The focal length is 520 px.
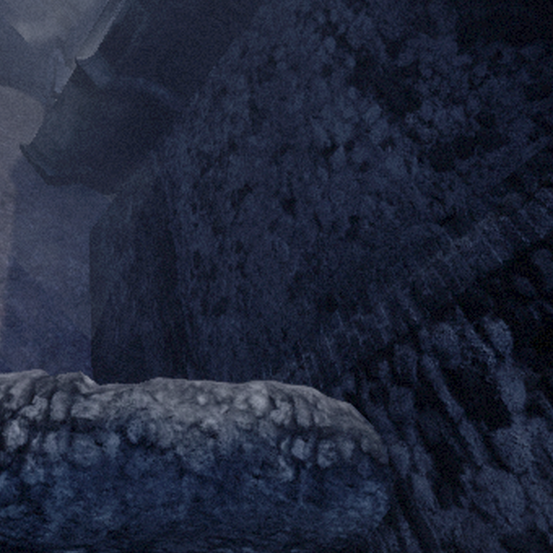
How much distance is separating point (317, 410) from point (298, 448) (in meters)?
0.28

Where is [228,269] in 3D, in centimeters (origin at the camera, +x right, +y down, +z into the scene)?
(-58, -7, 598)

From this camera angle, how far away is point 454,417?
270 cm

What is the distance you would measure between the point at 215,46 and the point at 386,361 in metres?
8.60

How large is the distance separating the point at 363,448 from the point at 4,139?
9.93 m

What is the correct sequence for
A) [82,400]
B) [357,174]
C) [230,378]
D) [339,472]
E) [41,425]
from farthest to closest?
[230,378]
[357,174]
[339,472]
[82,400]
[41,425]

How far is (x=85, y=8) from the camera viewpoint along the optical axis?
577 inches

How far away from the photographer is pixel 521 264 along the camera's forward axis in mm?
2785

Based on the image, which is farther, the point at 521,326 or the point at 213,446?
the point at 521,326

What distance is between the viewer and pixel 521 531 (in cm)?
229

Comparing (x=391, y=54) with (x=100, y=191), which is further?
(x=100, y=191)

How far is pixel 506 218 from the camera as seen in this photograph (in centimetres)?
295

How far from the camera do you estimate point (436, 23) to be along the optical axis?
496cm

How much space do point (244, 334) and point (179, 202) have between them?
9.51 ft

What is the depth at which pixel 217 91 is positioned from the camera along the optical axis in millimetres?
7927

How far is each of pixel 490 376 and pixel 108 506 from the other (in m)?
1.94

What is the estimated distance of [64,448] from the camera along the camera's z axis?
2283 mm

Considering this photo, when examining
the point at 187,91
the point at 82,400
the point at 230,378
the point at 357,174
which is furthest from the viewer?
the point at 187,91

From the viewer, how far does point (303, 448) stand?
2.64 metres

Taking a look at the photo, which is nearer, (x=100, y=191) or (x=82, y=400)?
(x=82, y=400)

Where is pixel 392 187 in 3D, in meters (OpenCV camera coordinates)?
(0.96, -0.73, 4.58)

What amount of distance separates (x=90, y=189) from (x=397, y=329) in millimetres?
9369

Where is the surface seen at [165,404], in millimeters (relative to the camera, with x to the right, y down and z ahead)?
(-587, 669, 2624)
